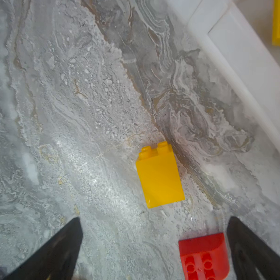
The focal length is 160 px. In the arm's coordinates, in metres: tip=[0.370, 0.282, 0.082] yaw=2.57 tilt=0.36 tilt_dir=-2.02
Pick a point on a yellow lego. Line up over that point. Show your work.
Yellow lego: at (159, 175)
Going straight down, the gripper lands at: (153, 197)
Offset right in the picture ≈ 0.006 m
Offset up in the picture ≈ 0.017 m
Picture right, in the arm's axes = (cos(yaw), sin(yaw)) = (cos(2.57), sin(2.57)) = (-0.841, 0.541)
Picture up, in the arm's axes = (-sin(yaw), cos(yaw)) = (-0.541, -0.841)
Move = offset right * picture right + offset up * picture up = 0.006 * (-0.841, 0.541) + 0.017 * (-0.541, -0.841) = (-0.014, -0.011) m
Target = tip + move = (0.370, 0.282) + (-0.014, -0.011) = (0.356, 0.271) m
Distance to move = sqrt((-0.014)^2 + (-0.011)^2) = 0.018 m
Lined up before moving (within 0.02 m)? 0.018 < 0.02, so yes
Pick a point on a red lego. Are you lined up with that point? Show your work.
Red lego: at (204, 256)
Going straight down, the gripper lands at: (153, 197)
Offset right in the picture ≈ 0.049 m
Offset up in the picture ≈ -0.061 m
Picture right, in the arm's axes = (cos(yaw), sin(yaw)) = (cos(2.57), sin(2.57)) = (-0.841, 0.541)
Picture up, in the arm's axes = (-sin(yaw), cos(yaw)) = (-0.541, -0.841)
Move = offset right * picture right + offset up * picture up = 0.049 * (-0.841, 0.541) + (-0.061) * (-0.541, -0.841) = (-0.008, 0.078) m
Target = tip + move = (0.370, 0.282) + (-0.008, 0.078) = (0.362, 0.360) m
Distance to move = sqrt((-0.008)^2 + 0.078^2) = 0.078 m
Lined up (within 0.02 m)? 0.078 >= 0.02, so no
